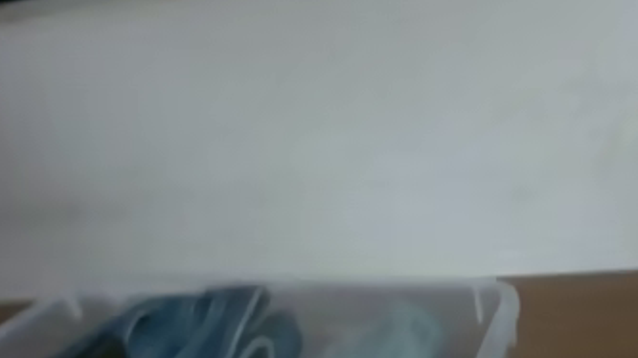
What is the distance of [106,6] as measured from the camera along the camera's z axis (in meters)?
0.751

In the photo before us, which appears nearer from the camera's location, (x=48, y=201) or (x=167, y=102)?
(x=167, y=102)

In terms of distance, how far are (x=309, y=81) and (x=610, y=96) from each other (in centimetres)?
31.8

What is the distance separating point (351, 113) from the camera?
68.3cm

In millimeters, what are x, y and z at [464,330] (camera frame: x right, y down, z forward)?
(91, 94, 383)

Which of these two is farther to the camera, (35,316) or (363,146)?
(363,146)

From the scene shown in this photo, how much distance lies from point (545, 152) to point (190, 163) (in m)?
0.417

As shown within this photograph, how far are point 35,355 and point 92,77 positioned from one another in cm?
36.5

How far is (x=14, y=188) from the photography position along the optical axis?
900 millimetres

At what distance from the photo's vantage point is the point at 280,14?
674mm

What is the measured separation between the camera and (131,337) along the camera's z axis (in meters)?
0.492

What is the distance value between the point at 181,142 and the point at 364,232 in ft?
0.804

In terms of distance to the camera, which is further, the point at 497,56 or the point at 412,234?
the point at 412,234

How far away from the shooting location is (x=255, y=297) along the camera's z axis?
0.463m

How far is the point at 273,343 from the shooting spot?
1.446 feet

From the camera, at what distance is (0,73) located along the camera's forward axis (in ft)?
2.768

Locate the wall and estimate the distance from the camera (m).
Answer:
[395,123], 0.667 m

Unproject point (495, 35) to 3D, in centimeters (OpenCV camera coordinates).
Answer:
(17.6, -14.3, 59.5)
